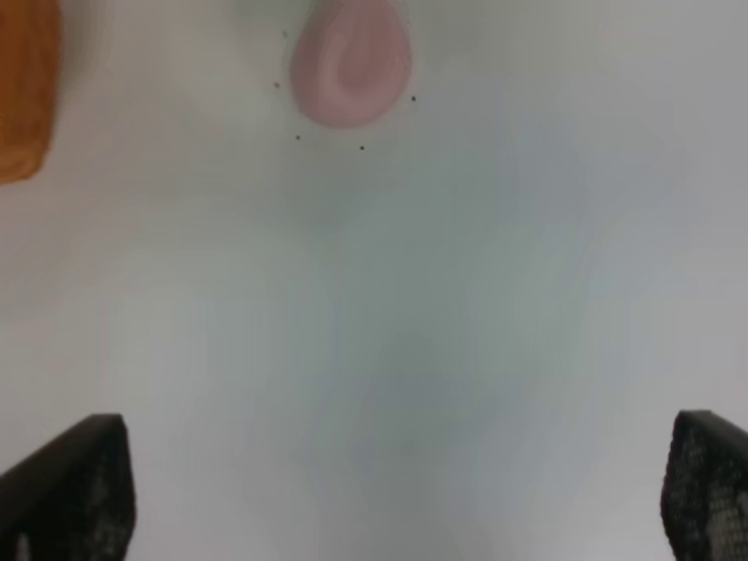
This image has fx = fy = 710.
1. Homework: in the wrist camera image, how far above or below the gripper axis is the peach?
0.035 m up
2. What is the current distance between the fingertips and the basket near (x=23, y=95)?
About 0.291 m
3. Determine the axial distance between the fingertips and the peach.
About 0.278 m
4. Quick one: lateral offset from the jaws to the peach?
0.008 m left
